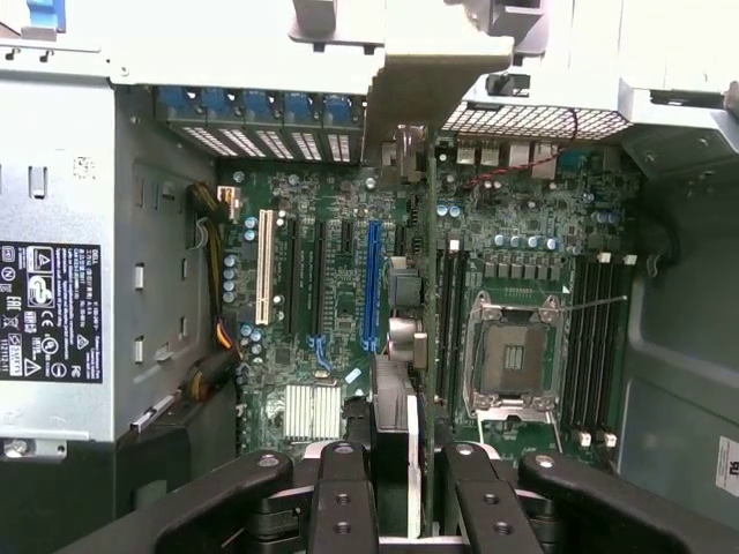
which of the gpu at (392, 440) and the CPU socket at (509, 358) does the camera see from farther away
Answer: CPU socket
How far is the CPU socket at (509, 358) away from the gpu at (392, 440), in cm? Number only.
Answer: 27.1
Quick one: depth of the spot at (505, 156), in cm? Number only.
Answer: 33.2
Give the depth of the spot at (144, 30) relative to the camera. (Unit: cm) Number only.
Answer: 35.2
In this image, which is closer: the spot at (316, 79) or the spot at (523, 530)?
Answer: spot at (523, 530)
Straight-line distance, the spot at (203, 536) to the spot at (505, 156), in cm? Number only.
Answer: 31.3
